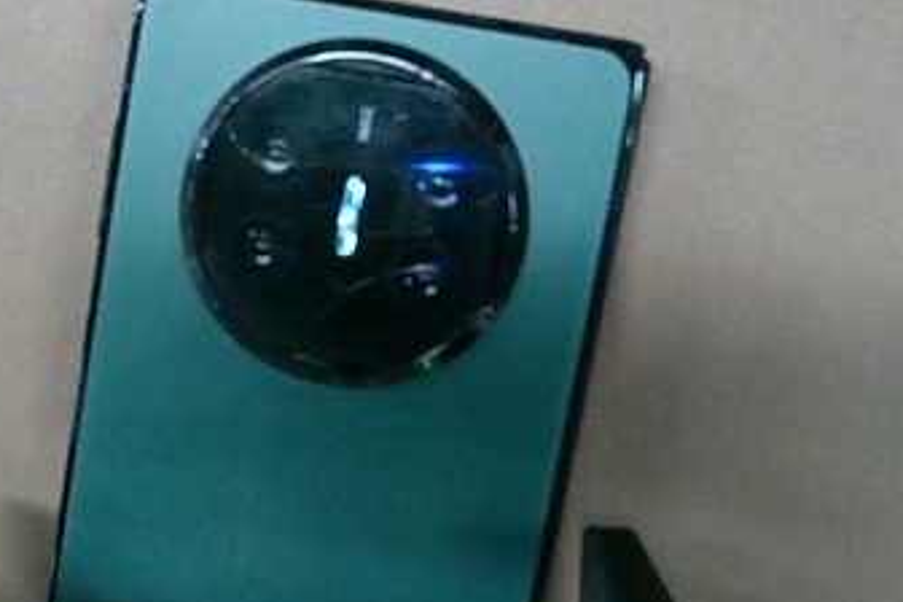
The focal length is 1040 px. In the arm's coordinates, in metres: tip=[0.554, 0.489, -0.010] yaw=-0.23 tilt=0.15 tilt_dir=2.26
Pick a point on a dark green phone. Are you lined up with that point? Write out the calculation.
Dark green phone: pixel (339, 415)
Where the gripper would land: (284, 551)
Offset right in the picture ≈ 0.010 m
Offset up in the picture ≈ 0.026 m
Picture right, in the arm's axes = (cos(yaw), sin(yaw)) = (cos(-0.23), sin(-0.23)) = (0.974, -0.228)
Picture up, in the arm's axes = (-sin(yaw), cos(yaw)) = (0.228, 0.974)
Move = offset right × picture right + offset up × picture up = 0.010 × (0.974, -0.228) + 0.026 × (0.228, 0.974) = (0.016, 0.023) m
New position = tip + move = (0.554, 0.489) + (0.016, 0.023) = (0.570, 0.512) m
Length of the move = √(0.016² + 0.023²) = 0.028 m
Lined up (within 0.02 m)? 0.028 ≥ 0.02, so no
